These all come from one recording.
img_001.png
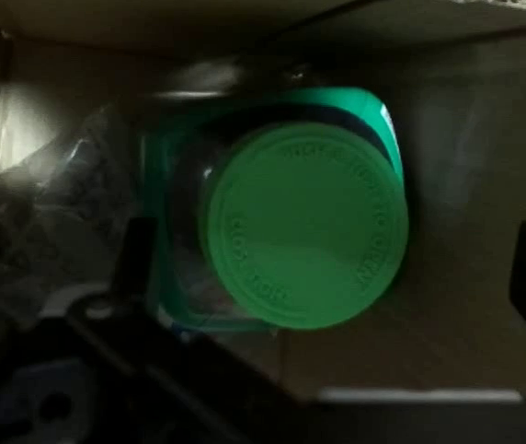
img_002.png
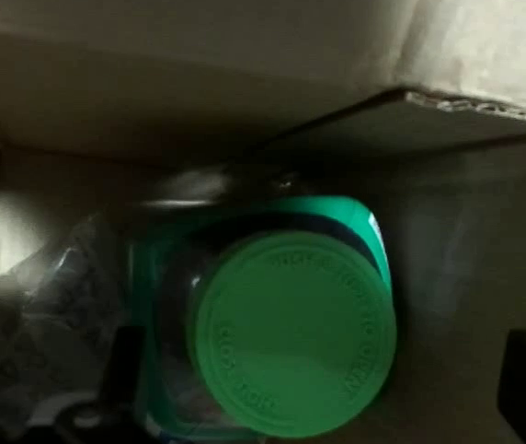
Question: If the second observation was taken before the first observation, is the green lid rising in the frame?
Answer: yes

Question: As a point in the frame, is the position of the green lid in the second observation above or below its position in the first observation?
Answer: below

